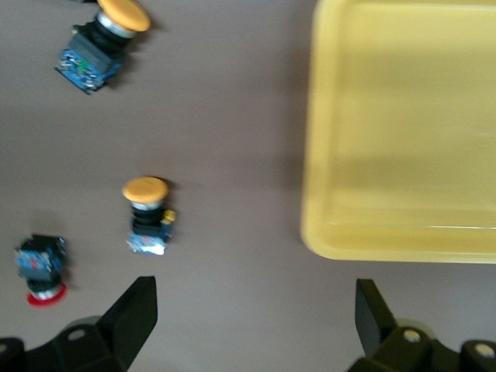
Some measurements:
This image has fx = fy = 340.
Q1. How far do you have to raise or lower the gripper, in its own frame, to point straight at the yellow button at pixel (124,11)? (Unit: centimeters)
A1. You'd move 16.0 centimeters up.

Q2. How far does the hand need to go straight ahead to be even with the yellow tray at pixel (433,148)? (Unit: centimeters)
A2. Roughly 16.2 centimeters.

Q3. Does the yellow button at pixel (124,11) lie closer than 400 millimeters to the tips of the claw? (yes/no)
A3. yes

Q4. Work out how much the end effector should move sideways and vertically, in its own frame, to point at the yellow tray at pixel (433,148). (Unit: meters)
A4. The gripper should go 0.155 meters to the right and 0.055 meters up.

